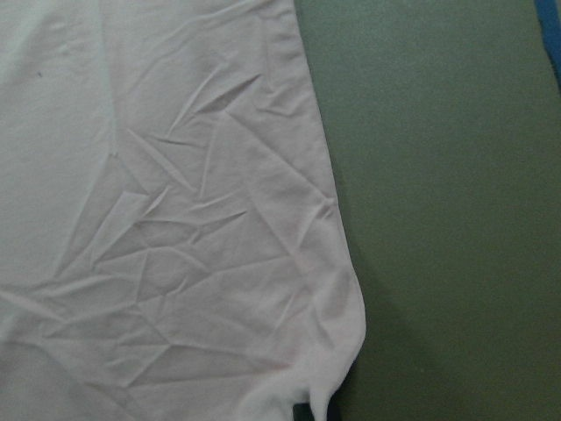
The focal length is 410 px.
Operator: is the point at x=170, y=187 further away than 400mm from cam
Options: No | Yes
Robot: No
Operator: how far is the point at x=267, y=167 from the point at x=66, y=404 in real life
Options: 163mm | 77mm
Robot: 163mm
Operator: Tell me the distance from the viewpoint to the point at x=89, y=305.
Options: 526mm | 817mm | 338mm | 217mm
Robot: 217mm
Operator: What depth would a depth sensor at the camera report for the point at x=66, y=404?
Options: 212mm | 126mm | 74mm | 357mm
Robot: 212mm
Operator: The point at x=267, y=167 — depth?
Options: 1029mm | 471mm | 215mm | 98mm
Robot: 215mm
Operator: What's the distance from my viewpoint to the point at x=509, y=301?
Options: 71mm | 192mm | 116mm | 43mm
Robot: 192mm
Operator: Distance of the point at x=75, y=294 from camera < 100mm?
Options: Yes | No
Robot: No
